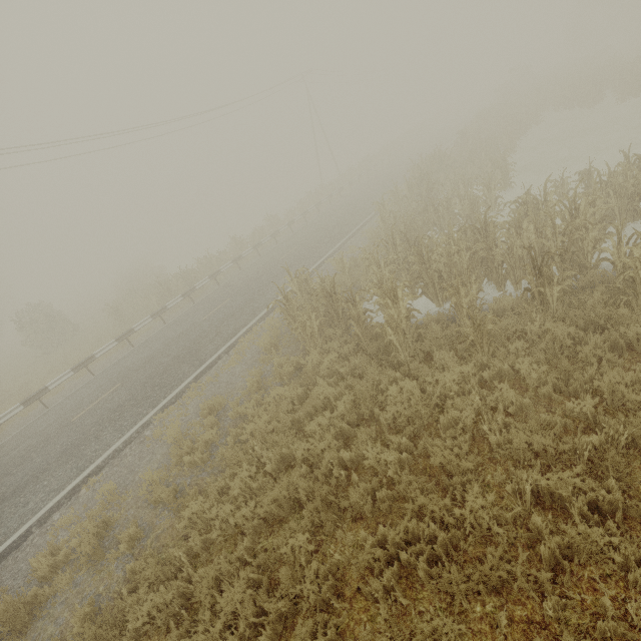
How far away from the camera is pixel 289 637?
381 centimetres

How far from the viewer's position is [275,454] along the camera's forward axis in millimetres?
5887

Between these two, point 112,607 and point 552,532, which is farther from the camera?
point 112,607

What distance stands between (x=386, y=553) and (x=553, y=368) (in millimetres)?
3728

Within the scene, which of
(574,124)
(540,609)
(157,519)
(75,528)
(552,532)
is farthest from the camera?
(574,124)

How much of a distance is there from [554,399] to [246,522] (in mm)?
5115

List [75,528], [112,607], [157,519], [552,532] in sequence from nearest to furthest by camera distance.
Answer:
[552,532]
[112,607]
[157,519]
[75,528]

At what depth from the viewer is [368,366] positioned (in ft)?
21.6

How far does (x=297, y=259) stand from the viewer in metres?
16.5

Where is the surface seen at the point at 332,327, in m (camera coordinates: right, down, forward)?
(0.34, 0.19, 9.57)

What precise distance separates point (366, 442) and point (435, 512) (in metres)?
1.63

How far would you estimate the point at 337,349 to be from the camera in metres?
8.06

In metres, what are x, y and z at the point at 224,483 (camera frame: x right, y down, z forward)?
(-1.83, 3.12, 6.15)

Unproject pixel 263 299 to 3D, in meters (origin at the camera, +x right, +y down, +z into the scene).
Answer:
(-2.37, -0.86, 13.45)

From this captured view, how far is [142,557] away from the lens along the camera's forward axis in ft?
17.0

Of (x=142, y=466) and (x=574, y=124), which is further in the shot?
(x=574, y=124)

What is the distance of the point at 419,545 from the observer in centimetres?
379

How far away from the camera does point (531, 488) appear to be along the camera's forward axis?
3.87 meters

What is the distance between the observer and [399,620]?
3.54m

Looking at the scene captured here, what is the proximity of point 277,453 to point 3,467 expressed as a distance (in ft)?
32.6

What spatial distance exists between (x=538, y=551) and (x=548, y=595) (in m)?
0.40
